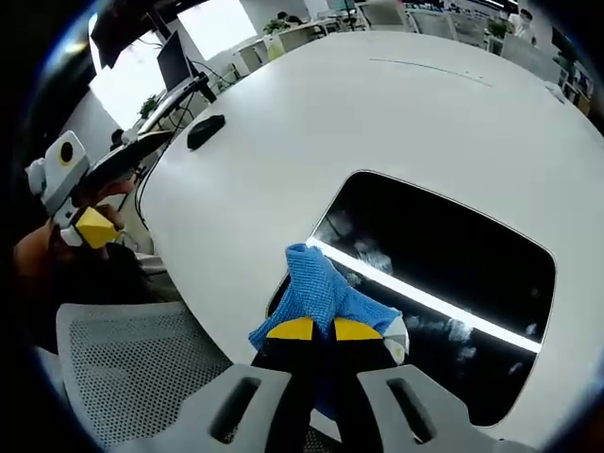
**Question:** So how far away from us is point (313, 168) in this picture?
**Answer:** 20.2 cm

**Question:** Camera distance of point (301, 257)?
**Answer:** 10.8 cm

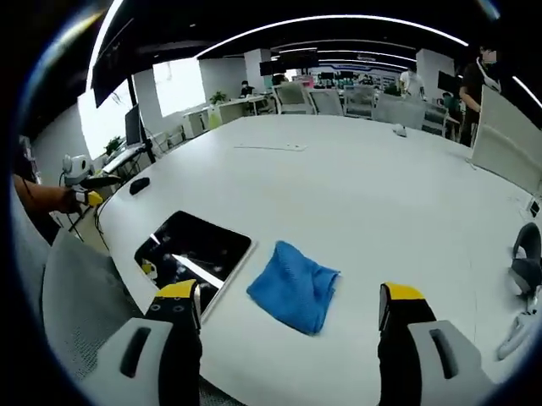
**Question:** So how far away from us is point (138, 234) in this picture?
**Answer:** 32.6 cm

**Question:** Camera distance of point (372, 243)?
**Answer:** 24.5 cm

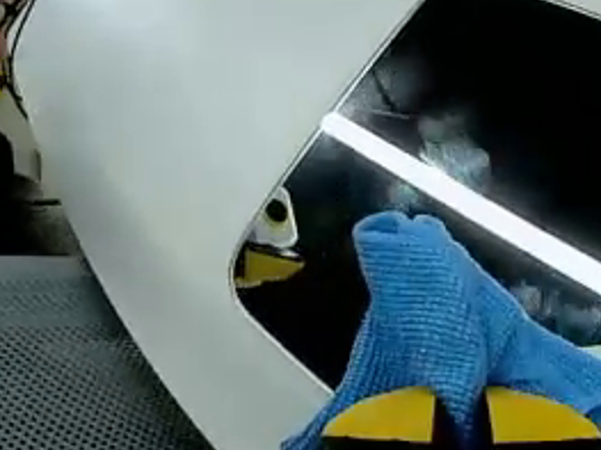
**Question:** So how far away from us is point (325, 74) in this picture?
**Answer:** 19.9 cm

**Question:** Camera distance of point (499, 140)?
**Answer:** 14.5 cm

